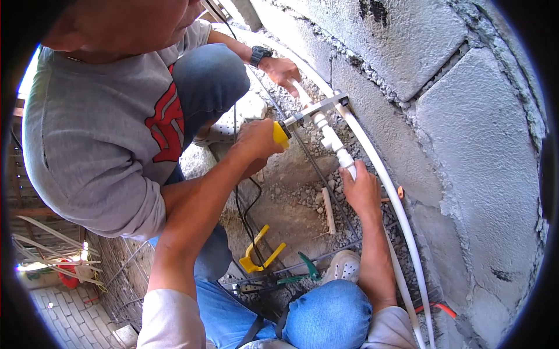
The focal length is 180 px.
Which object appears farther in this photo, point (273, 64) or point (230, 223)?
point (230, 223)

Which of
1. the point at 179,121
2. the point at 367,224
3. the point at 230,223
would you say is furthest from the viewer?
the point at 230,223

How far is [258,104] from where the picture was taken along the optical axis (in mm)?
556

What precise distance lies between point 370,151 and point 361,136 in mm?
45

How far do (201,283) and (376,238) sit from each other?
1.525 feet

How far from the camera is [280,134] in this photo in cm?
41.4

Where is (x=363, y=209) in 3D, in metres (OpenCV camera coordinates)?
(0.173, 0.065, 0.341)

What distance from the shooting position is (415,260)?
1.265 ft

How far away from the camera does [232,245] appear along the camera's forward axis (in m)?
0.641

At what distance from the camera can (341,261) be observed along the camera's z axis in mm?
507

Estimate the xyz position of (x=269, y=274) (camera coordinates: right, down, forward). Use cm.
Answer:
(-3.9, 34.0, 57.1)

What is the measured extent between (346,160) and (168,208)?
0.392m

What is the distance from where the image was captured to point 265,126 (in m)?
0.373

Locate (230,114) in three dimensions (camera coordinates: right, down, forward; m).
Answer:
(-0.180, -0.230, 0.594)

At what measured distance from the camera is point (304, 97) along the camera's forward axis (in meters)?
0.419

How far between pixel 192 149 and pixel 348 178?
62.8cm

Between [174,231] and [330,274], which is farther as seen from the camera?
[330,274]

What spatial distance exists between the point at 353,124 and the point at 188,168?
650 millimetres

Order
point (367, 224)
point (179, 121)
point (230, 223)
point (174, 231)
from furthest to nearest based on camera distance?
point (230, 223)
point (367, 224)
point (179, 121)
point (174, 231)

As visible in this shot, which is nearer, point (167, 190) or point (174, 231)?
point (174, 231)

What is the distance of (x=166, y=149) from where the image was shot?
0.314 meters

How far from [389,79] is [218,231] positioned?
1.475 ft

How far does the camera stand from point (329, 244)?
565 mm
